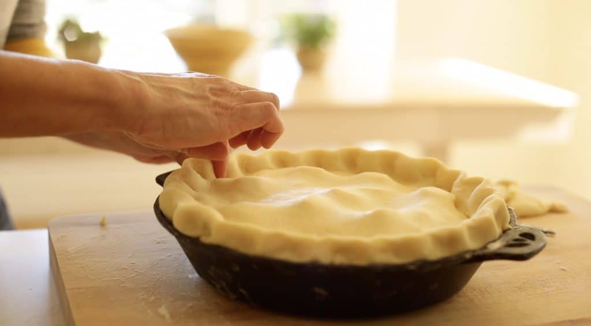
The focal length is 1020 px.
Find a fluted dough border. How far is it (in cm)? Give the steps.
Position in the image: (339, 247)
Opposite edges: (159, 202), (507, 214)
Size in pixels = sqrt((507 - 159)^2 + (214 - 202)^2) = 348 px
True size: about 24.5 cm
Distance from the camera = focal length * true size / size in pixels = 1020 * 24.5 / 348 = 71.8 cm
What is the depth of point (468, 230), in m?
0.704
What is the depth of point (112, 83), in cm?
72.5
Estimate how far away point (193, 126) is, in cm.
78.1
